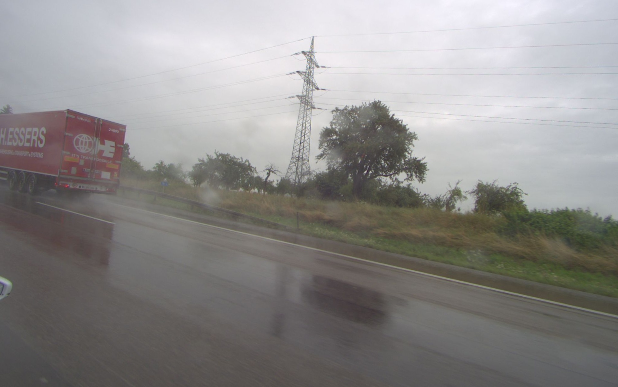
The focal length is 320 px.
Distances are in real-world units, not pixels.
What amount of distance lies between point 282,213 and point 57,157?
38.2ft

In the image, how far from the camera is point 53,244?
43.9ft

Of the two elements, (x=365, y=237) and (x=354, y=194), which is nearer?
(x=365, y=237)

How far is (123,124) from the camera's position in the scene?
15144mm

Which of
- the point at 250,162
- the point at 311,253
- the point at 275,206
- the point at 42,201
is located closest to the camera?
the point at 311,253

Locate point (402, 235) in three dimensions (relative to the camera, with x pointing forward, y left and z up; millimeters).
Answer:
(16127, -4674, -1652)

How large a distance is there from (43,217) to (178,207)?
7.78 metres

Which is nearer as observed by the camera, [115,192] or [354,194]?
[115,192]

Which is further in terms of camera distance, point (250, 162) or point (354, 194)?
point (250, 162)

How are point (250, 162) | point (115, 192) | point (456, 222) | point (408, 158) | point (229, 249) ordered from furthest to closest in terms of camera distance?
point (250, 162) → point (408, 158) → point (456, 222) → point (115, 192) → point (229, 249)

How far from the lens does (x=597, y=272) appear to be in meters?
12.2

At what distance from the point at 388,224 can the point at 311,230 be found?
15.2 feet

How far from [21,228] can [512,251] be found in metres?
20.4

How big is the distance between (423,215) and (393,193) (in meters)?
56.6

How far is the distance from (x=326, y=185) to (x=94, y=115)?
51690mm

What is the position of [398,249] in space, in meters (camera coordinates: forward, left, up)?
(13.66, -3.80, -1.93)

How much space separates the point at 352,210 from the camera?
19.2m

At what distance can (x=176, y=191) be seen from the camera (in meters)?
25.4

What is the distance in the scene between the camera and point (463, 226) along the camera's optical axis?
53.5 ft

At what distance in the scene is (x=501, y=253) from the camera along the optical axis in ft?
45.8

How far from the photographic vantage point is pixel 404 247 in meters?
15.1

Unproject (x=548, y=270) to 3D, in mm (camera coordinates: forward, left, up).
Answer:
(10528, -7883, -2177)

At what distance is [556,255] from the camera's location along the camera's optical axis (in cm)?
1311
